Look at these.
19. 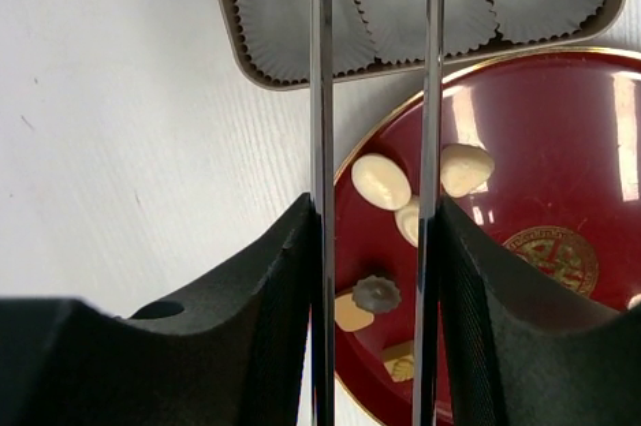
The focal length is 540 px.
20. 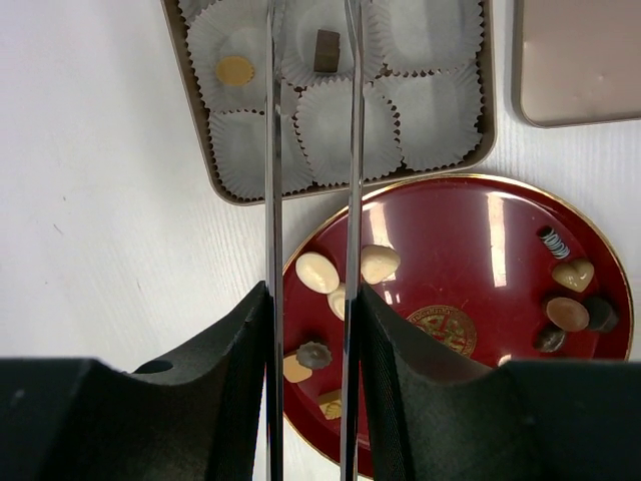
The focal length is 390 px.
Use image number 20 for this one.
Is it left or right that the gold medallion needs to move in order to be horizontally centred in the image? Left
